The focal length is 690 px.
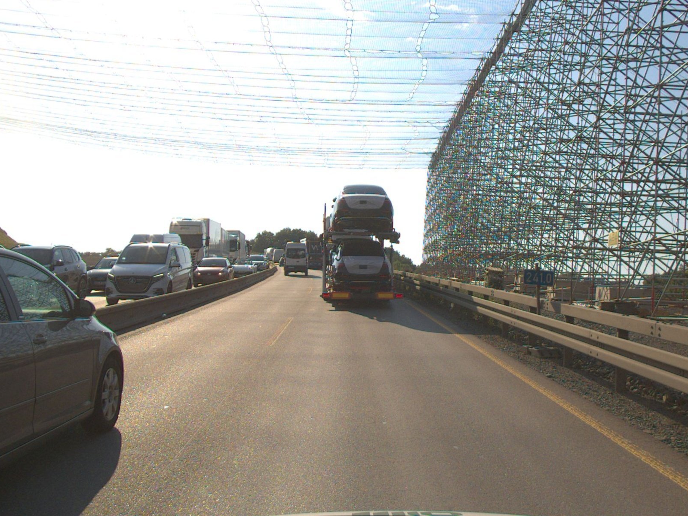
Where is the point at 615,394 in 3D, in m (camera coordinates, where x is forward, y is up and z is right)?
(7.90, -1.50, 3.12)

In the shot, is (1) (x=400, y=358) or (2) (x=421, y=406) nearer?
(2) (x=421, y=406)

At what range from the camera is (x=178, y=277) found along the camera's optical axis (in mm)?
23226

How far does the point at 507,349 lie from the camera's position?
39.1ft

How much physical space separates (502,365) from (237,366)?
3.83 metres

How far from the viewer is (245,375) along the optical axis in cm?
914

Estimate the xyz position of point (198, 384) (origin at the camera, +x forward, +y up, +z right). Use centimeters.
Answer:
(842, -145, -175)

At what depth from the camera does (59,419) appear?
16.7 feet

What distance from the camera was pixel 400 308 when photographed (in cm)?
2127

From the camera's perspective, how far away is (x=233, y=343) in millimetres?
12411

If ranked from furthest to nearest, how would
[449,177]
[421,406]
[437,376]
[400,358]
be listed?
[449,177]
[400,358]
[437,376]
[421,406]

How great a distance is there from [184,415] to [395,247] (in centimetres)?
1838

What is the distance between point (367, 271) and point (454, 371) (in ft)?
37.6

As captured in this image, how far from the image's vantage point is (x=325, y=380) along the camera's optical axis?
8863mm

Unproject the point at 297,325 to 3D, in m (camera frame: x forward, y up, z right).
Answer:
(15.92, -1.46, -1.06)

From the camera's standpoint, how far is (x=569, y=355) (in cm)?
1026

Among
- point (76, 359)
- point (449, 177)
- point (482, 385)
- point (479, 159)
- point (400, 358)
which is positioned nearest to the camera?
point (76, 359)

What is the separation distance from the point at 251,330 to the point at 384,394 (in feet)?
23.9

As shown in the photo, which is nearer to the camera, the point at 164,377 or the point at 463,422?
the point at 463,422

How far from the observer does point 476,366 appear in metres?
10.1

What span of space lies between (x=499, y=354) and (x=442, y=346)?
127 cm

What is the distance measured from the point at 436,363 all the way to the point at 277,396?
3255mm

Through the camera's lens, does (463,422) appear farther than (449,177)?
No
